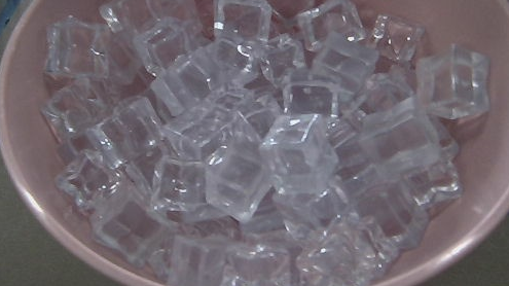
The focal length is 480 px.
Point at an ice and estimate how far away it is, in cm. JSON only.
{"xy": [451, 77], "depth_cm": 19.7}
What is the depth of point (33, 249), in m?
0.243
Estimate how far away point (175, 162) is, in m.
0.198
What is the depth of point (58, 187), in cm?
18.5
